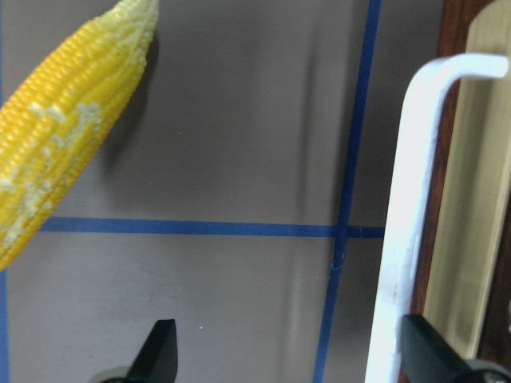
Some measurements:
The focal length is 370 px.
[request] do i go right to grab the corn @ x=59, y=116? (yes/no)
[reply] No.
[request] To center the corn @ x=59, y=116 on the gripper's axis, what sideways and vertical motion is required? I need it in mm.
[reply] Move the gripper 115 mm to the left and 93 mm up.
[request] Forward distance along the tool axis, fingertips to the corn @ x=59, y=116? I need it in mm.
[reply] 40 mm along the approach axis.
